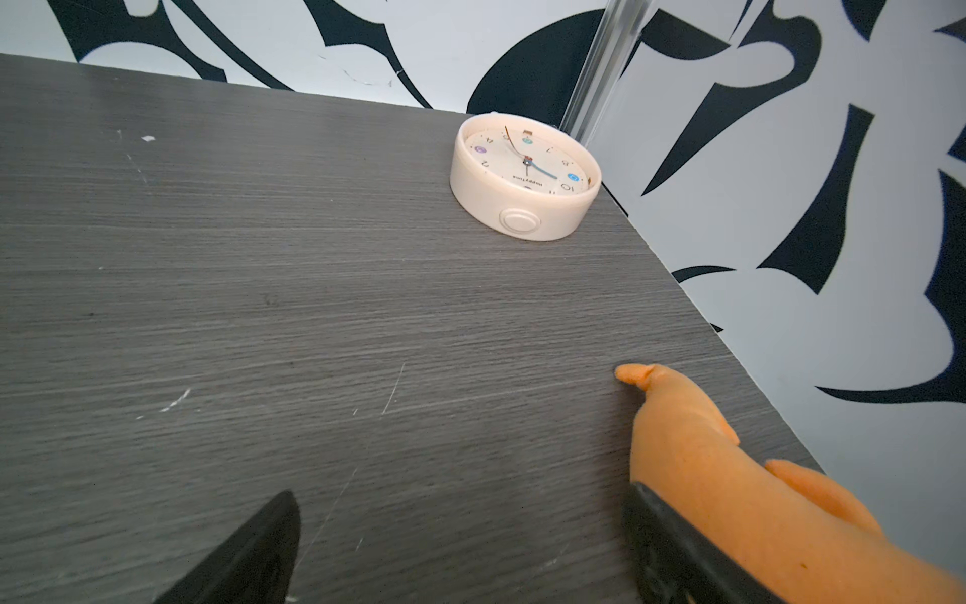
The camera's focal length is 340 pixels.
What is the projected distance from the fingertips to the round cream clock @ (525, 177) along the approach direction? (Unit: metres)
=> 0.222 metres or so.
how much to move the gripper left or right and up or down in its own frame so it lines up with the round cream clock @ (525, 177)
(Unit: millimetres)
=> The gripper should go 39 millimetres to the right and 51 millimetres up.
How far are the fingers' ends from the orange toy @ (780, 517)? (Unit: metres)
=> It's 0.102 metres.
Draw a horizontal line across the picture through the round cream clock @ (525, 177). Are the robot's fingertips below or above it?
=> The robot's fingertips appear below the round cream clock @ (525, 177) in the picture.
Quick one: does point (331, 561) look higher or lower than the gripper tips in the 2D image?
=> In the 2D image, point (331, 561) appears lower than the gripper tips.
